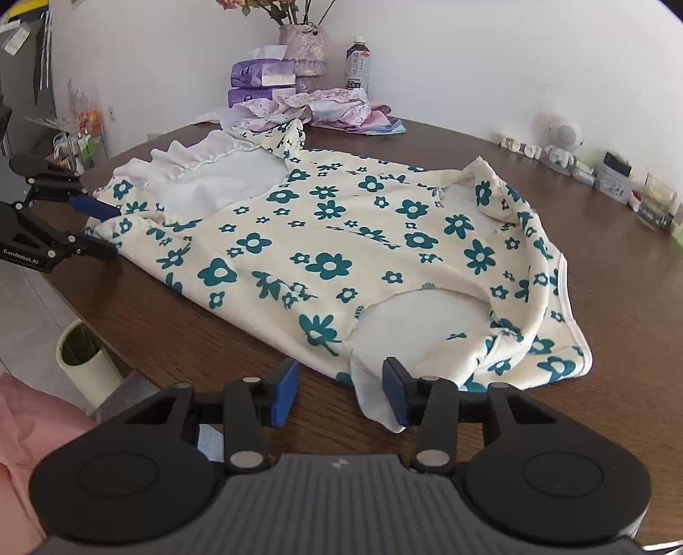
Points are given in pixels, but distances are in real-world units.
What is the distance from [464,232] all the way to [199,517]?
0.289 metres

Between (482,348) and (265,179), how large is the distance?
1.015 feet

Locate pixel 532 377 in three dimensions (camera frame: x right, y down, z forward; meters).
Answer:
(0.113, 0.052, 0.159)

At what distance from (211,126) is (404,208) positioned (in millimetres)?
527

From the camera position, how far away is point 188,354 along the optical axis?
174mm

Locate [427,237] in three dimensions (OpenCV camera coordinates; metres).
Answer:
(0.076, -0.046, 0.275)

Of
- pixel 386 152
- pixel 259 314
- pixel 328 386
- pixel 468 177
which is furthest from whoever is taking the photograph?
pixel 386 152

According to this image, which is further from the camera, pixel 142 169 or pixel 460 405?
pixel 142 169

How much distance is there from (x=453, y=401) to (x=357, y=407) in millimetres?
86

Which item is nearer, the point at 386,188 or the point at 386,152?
the point at 386,188

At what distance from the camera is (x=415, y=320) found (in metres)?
0.203

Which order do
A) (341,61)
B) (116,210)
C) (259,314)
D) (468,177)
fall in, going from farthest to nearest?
1. (341,61)
2. (468,177)
3. (116,210)
4. (259,314)

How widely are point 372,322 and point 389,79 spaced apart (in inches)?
29.65

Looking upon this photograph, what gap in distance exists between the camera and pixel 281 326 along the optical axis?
190 millimetres

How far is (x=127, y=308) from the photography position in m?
0.197

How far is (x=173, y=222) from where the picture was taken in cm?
27.6

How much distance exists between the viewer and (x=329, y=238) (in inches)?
10.43

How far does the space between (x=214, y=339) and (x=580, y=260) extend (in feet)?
1.224

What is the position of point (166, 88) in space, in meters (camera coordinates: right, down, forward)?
(-0.737, -0.844, 0.991)

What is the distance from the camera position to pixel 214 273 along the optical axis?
21.6 centimetres

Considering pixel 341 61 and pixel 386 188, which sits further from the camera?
pixel 341 61

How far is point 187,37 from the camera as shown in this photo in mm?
809

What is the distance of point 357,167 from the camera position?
0.383 m
